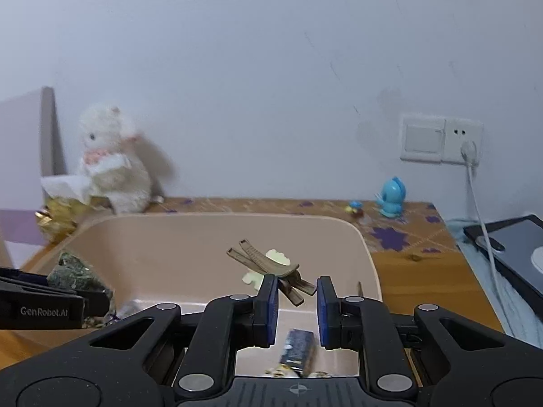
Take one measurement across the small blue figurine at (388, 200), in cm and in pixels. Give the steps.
Physical span: about 7.3 cm
Edges: (385, 216), (395, 177)
Apparent span = sqrt((395 - 385)^2 + (216 - 177)^2) = 40 px
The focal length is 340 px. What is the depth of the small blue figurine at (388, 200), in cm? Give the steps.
Distance = focal length * physical span / apparent span = 340 * 7.3 / 40 = 62.0 cm
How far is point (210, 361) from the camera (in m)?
0.063
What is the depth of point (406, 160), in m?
0.633
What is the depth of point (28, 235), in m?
0.635
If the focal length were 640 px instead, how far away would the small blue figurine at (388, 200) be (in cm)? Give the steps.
Distance = focal length * physical span / apparent span = 640 * 7.3 / 40 = 116.8 cm
